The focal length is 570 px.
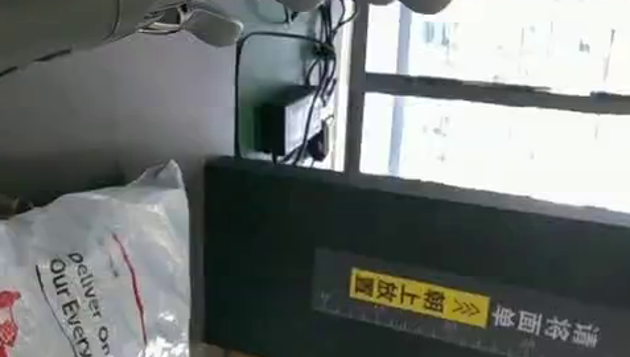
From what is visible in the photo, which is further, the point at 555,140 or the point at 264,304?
the point at 555,140

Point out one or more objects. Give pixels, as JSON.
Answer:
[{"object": "parcel", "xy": [93, 323]}]

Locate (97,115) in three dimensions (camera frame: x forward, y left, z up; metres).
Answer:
(0.287, 0.111, 0.032)

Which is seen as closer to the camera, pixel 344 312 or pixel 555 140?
pixel 344 312

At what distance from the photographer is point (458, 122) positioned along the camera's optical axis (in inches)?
82.05

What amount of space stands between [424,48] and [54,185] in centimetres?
196.3

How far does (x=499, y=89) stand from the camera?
6.535 ft

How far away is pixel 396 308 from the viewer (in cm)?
36.0

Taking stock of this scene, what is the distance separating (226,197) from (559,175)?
1.820 metres

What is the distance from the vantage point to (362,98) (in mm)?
2210

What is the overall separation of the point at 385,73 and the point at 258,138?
5.687ft

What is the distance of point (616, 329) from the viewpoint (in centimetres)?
30.8

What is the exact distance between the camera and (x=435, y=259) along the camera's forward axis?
344 mm

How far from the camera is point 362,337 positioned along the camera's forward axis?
373 millimetres

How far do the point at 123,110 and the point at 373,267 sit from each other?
177 millimetres

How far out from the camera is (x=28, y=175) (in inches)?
9.89

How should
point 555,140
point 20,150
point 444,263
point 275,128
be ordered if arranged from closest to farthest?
1. point 20,150
2. point 444,263
3. point 275,128
4. point 555,140

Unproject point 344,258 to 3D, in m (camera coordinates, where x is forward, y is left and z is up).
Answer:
(0.366, -0.018, -0.051)
